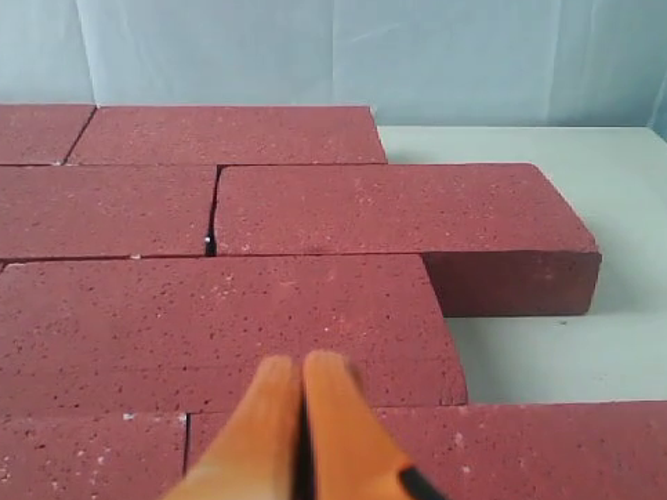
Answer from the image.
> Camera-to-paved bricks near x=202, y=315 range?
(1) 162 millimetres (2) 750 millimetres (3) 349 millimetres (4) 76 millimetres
3
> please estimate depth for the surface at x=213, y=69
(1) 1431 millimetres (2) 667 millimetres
2
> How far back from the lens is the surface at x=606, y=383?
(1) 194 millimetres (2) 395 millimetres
2
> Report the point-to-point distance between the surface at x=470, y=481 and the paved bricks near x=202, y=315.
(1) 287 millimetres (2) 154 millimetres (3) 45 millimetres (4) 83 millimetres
2
